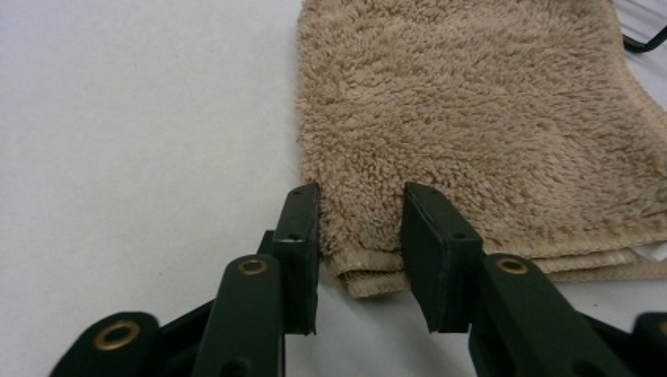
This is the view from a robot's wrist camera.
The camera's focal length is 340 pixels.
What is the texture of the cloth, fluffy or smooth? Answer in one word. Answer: Fluffy
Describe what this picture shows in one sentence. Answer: A black two-fingered gripper is positioned at the corner of a folded tan towel lying on a white surface.
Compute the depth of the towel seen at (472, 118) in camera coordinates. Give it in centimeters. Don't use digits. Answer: Ten centimetres
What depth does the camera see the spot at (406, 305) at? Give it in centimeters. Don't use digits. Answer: Ten centimetres
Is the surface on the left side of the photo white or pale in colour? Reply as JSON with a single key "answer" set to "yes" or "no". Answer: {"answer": "yes"}
